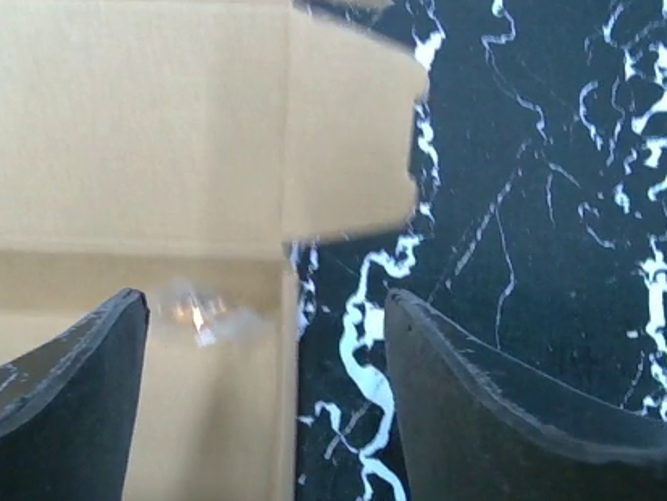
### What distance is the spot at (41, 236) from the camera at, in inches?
The depth is 9.0 inches.

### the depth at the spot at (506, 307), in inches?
11.0 inches or so.

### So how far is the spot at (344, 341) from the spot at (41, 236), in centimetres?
13.1 centimetres or so.

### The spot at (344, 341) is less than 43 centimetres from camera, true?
yes

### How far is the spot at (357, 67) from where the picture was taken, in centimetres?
Looks like 21.2 centimetres.

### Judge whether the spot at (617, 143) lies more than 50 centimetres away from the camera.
no

